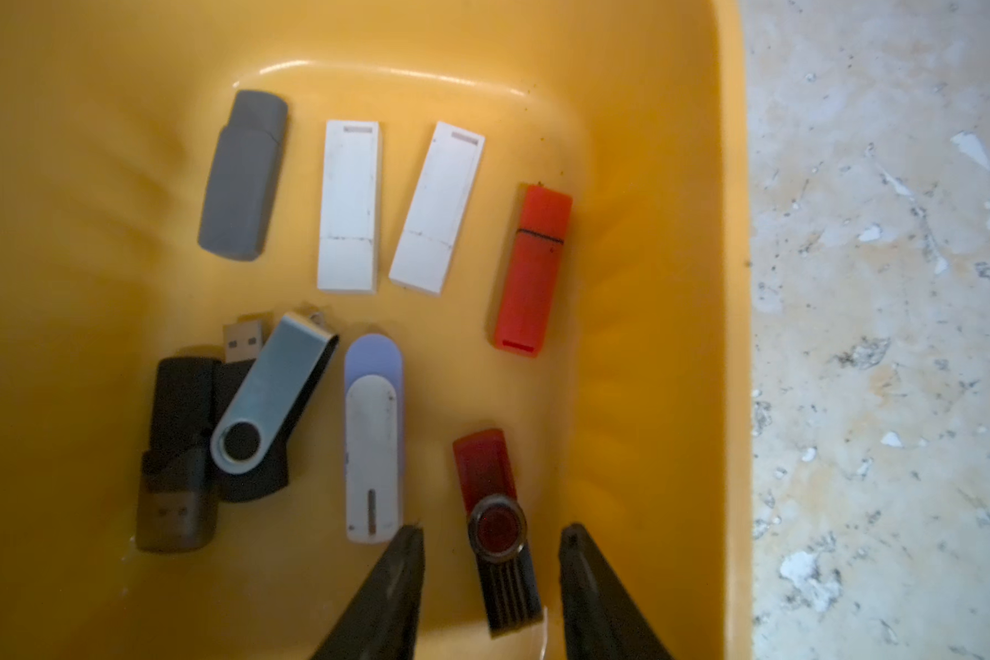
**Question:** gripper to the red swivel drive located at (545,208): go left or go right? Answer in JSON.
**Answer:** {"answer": "right"}

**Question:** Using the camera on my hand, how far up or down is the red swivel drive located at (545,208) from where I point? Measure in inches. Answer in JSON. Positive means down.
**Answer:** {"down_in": -2.5}

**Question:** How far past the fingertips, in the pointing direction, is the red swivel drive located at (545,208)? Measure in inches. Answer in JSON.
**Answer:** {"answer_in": 3.0}

